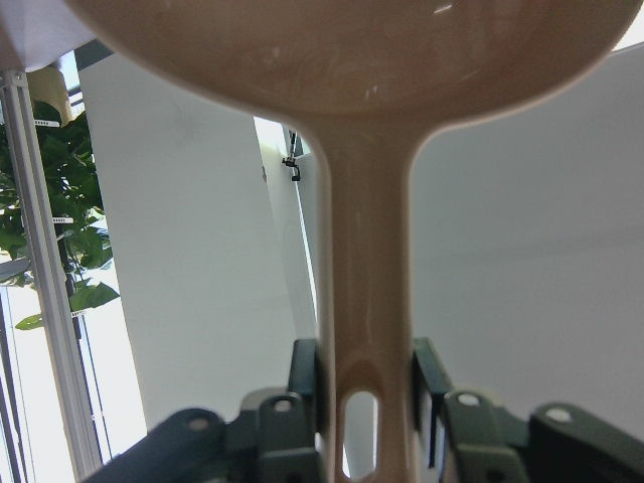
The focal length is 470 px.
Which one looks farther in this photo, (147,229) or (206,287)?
(147,229)

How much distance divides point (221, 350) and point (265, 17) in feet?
5.30

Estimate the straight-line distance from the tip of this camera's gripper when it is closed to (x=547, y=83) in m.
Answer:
0.12

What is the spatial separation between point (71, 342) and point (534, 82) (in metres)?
0.77

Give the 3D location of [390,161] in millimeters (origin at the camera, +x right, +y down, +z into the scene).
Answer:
(20, -25, 152)

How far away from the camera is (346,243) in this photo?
0.15 meters

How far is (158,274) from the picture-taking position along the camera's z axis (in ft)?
5.93

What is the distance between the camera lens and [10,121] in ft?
2.35

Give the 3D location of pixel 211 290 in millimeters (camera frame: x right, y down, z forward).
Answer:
(-430, 181, 1707)

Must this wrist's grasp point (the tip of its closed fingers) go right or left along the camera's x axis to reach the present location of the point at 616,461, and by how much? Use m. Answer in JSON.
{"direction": "right", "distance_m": 0.042}

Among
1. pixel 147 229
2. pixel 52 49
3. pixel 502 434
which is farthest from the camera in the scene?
pixel 147 229

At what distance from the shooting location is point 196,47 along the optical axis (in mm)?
187

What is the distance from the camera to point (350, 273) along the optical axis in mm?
148

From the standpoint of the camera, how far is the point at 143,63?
0.512 feet

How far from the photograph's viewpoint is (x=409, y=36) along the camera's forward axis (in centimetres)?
19.8

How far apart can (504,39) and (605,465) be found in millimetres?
161

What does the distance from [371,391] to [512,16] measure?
0.15 meters

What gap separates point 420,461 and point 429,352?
1.60 inches

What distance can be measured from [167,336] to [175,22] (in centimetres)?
176.5

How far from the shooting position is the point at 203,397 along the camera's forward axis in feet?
5.67

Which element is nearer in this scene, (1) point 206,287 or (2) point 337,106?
(2) point 337,106

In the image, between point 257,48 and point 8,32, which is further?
point 8,32

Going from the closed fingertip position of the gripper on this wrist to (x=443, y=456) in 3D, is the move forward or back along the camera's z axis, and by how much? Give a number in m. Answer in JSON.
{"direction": "back", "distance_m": 0.049}

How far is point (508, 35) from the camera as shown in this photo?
0.621ft

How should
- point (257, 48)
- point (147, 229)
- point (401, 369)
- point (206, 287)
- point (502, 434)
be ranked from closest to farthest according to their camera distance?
point (502, 434), point (401, 369), point (257, 48), point (206, 287), point (147, 229)

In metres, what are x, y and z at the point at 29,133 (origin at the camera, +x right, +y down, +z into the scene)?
(-0.469, -0.167, 0.731)

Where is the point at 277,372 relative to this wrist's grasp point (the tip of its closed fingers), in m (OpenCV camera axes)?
(-0.192, 0.411, 1.439)
